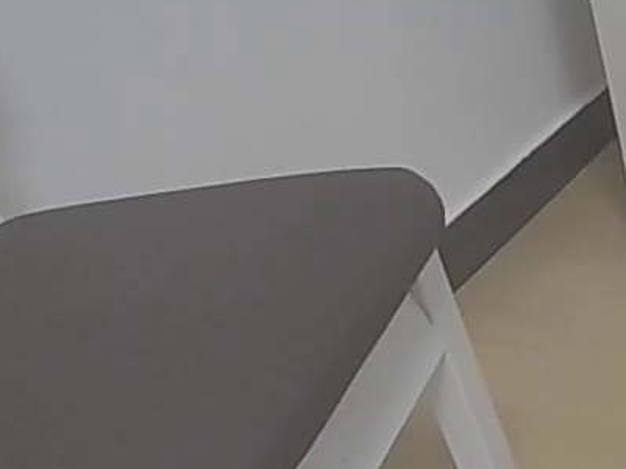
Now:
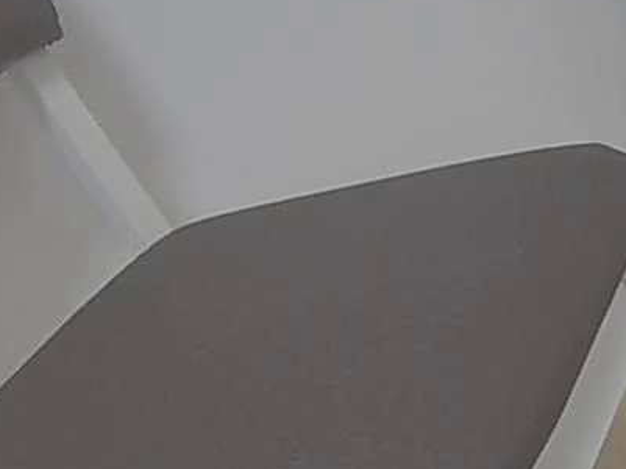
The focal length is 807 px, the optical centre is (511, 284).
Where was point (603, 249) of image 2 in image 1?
[386, 269]
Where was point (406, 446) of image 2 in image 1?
[168, 449]
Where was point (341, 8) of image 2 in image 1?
[197, 6]
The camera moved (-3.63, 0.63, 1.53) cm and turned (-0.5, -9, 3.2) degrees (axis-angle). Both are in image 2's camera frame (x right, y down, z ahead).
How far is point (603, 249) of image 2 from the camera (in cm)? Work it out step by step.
Same point in image 1: (386, 269)
Lens distortion: small
Without the rotation = (386, 269) rotated by (0.5, 9, -3.2) degrees = (513, 266)
Disparity in x = 513 - 603 = -90 px
Pixels from centre = 513 - 511 = 2 px
Depth = (focal length * move right - pixels from centre * move ahead) / disparity = (807 * (-3.63) - 2 * 1.53) / (-90) = (-2929.41 - 3.06) / (-90) = -2932.47 / (-90) = 32.6 cm
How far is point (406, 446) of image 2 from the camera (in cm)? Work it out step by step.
Same point in image 1: (168, 449)
Lens distortion: too large to triangulate
Depth: about 25.2 cm
